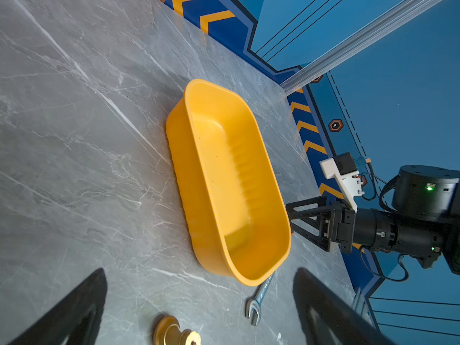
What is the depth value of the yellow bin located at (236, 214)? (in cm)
The yellow bin located at (236, 214) sits about 32.4 cm away.
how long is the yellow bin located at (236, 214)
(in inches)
Somewhere around 9.4 in.
